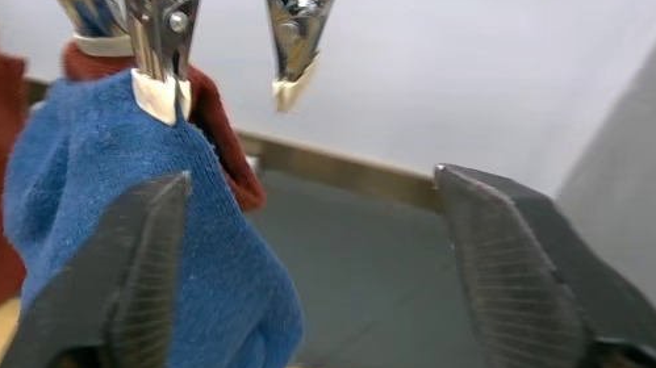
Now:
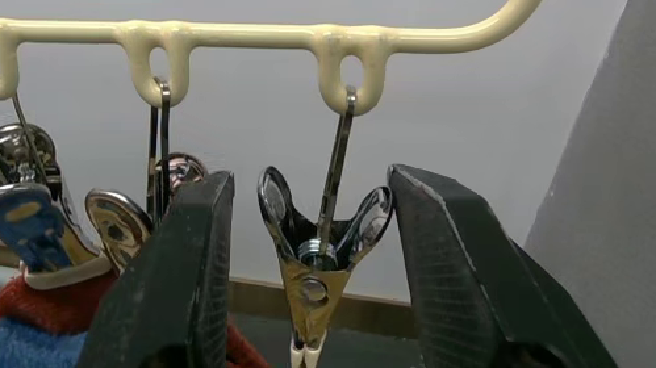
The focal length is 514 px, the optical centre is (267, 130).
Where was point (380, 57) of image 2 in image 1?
moved
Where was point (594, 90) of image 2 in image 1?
out of view
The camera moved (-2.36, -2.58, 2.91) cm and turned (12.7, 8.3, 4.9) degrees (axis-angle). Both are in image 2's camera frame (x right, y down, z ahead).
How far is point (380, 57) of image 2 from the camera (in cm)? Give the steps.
In image 1: it moved, so can't triangulate
Depth by eye ≈ 12.6 cm
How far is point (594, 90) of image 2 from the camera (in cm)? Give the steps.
In image 1: out of view, so can't triangulate
Depth by eye ≈ 75.8 cm
